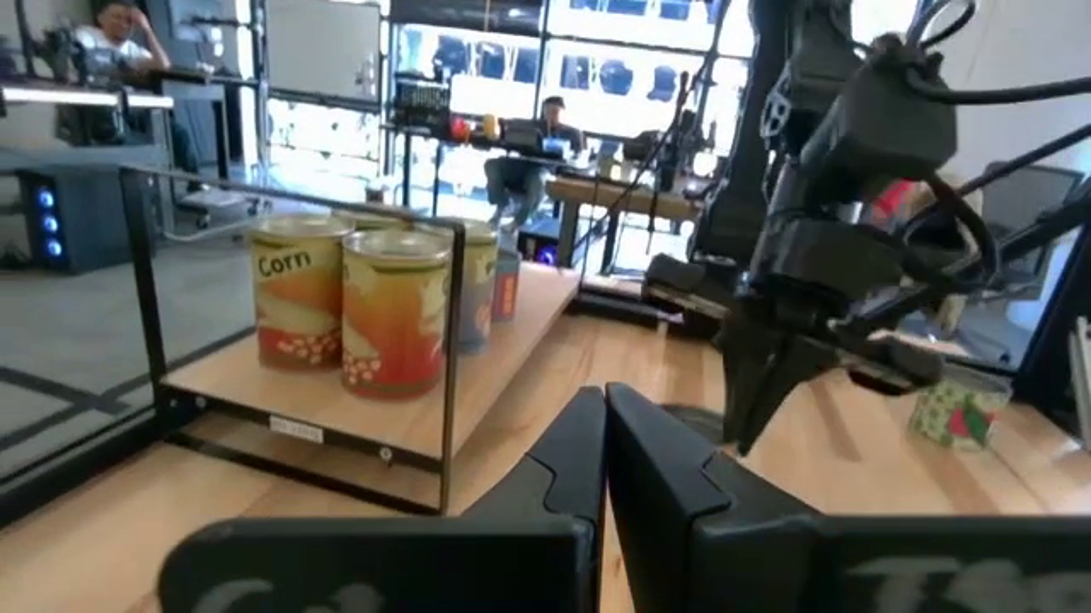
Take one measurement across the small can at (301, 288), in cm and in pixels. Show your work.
Actual size ≈ 10.4 cm
Edges: (301, 215), (301, 368)
Apparent size = 368 - 215 = 153 px
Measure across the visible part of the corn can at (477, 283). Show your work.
Actual size ≈ 10.8 cm
Edges: (475, 219), (480, 352)
Apparent size = √((480 - 475)² + (352 - 219)²) = 133 px
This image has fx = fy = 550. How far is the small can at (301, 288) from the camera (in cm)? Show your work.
Depth = focal length · actual size / apparent size = 550 · 10.4 / 153 = 37.4 cm
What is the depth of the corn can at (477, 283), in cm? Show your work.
Depth = focal length · actual size / apparent size = 550 · 10.8 / 133 = 44.7 cm
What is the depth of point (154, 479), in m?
0.329
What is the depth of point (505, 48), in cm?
358.6
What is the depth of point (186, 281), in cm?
266.5
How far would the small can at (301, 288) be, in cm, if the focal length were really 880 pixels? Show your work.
Depth = focal length · actual size / apparent size = 880 · 10.4 / 153 = 59.8 cm
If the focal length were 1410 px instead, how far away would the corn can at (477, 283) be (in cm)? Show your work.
Depth = focal length · actual size / apparent size = 1410 · 10.8 / 133 = 114.5 cm
